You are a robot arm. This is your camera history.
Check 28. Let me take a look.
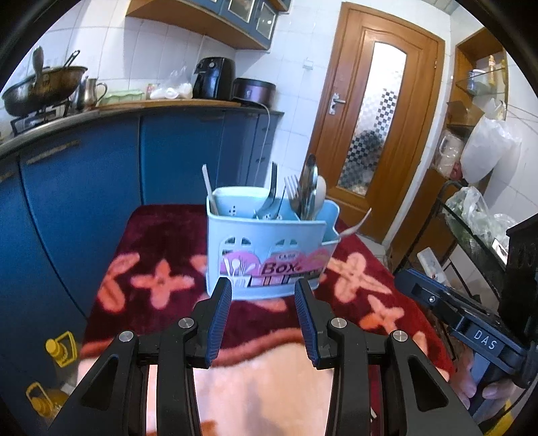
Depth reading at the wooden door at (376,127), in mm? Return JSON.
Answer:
{"estimate_mm": 1236}
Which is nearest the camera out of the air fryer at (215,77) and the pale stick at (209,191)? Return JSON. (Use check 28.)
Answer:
{"estimate": "pale stick"}
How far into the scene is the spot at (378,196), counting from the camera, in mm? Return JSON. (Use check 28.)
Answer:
{"estimate_mm": 1464}
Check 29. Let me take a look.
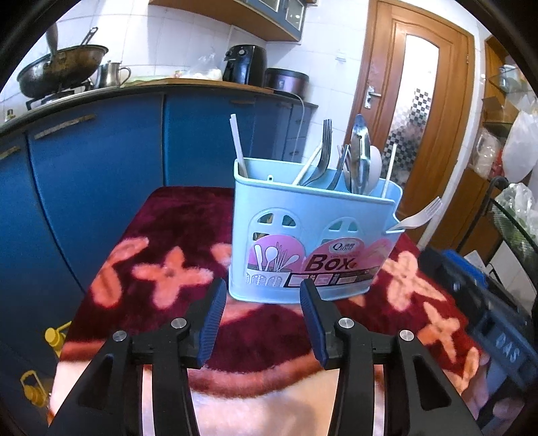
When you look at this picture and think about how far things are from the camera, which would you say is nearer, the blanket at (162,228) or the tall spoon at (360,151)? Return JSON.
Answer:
{"estimate": "tall spoon"}
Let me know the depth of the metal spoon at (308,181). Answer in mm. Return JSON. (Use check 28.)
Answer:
{"estimate_mm": 284}
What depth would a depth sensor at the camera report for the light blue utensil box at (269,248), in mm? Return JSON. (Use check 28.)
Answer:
{"estimate_mm": 255}
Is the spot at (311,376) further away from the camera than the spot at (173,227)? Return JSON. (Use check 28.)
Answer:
{"estimate": false}
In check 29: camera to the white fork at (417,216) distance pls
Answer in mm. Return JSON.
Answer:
{"estimate_mm": 180}
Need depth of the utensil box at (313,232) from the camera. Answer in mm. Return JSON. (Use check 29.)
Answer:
{"estimate_mm": 172}
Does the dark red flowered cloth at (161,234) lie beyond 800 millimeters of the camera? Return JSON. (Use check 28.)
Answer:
{"estimate": false}
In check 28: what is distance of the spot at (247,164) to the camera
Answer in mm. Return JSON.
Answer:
{"estimate_mm": 1300}
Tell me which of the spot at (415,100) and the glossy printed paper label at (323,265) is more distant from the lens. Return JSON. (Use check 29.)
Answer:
{"estimate": "spot at (415,100)"}
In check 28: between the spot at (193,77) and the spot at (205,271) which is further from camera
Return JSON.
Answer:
{"estimate": "spot at (193,77)"}
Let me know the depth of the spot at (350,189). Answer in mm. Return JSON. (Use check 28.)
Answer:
{"estimate_mm": 1566}
